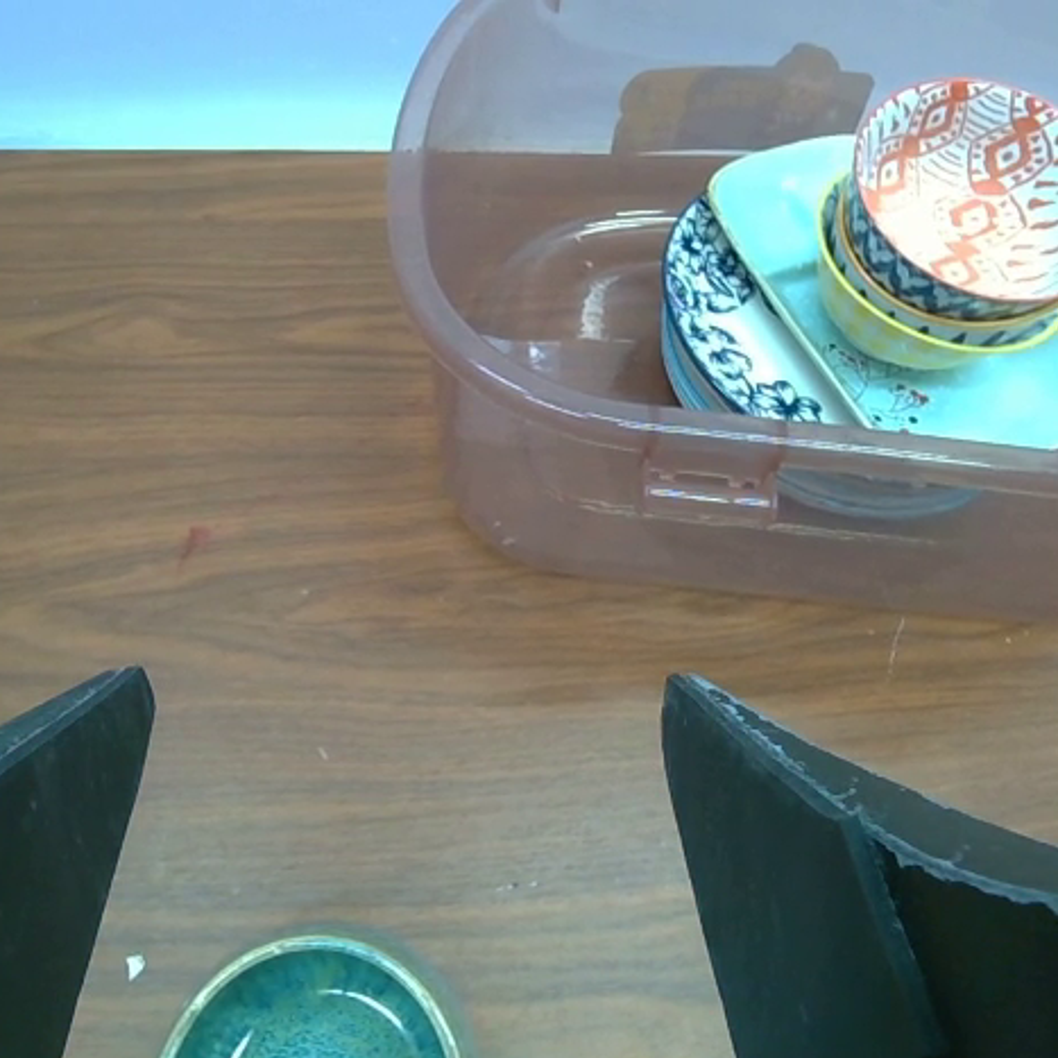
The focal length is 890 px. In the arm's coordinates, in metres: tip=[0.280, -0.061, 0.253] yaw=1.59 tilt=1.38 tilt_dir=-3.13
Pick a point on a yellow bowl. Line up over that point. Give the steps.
Yellow bowl: pixel (862, 322)
Spot straight below the gripper: (399, 918)
Error right in the picture ≈ 0.206 m
Error up in the picture ≈ 0.242 m
Picture right, in the arm's axes = (cos(yaw), sin(yaw)) = (cos(1.59), sin(1.59)) = (-0.019, 1.000)
Picture up, in the arm's axes = (-sin(yaw), cos(yaw)) = (-1.000, -0.019)
Move = error right × picture right + error up × picture up = 0.206 × (-0.019, 1.000) + 0.242 × (-1.000, -0.019) = (-0.246, 0.201) m
Goal = tip + move = (0.280, -0.061) + (-0.246, 0.201) = (0.034, 0.140) m
Length of the move = √((-0.246)² + 0.201²) = 0.318 m
Lined up already (within 0.02 m)? 0.318 ≥ 0.02, so no
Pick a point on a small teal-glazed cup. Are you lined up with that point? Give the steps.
Small teal-glazed cup: pixel (313, 1009)
Spot straight below the gripper: (399, 918)
Error right in the picture ≈ -0.032 m
Error up in the picture ≈ -0.034 m
Picture right, in the arm's axes = (cos(yaw), sin(yaw)) = (cos(1.59), sin(1.59)) = (-0.019, 1.000)
Picture up, in the arm's axes = (-sin(yaw), cos(yaw)) = (-1.000, -0.019)
Move = error right × picture right + error up × picture up = -0.032 × (-0.019, 1.000) + (-0.034) × (-1.000, -0.019) = (0.035, -0.031) m
Goal = tip + move = (0.280, -0.061) + (0.035, -0.031) = (0.315, -0.092) m
Length of the move = √(0.035² + (-0.031)²) = 0.047 m
Lined up (within 0.02 m)? 0.047 ≥ 0.02, so no
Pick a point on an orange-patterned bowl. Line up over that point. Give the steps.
Orange-patterned bowl: pixel (988, 205)
Spot straight below the gripper: (399, 918)
Error right in the picture ≈ 0.270 m
Error up in the picture ≈ 0.297 m
Picture right, in the arm's axes = (cos(yaw), sin(yaw)) = (cos(1.59), sin(1.59)) = (-0.019, 1.000)
Picture up, in the arm's axes = (-sin(yaw), cos(yaw)) = (-1.000, -0.019)
Move = error right × picture right + error up × picture up = 0.270 × (-0.019, 1.000) + 0.297 × (-1.000, -0.019) = (-0.302, 0.264) m
Goal = tip + move = (0.280, -0.061) + (-0.302, 0.264) = (-0.022, 0.203) m
Length of the move = √((-0.302)² + 0.264²) = 0.401 m
Lined up already (within 0.02 m)? 0.401 ≥ 0.02, so no
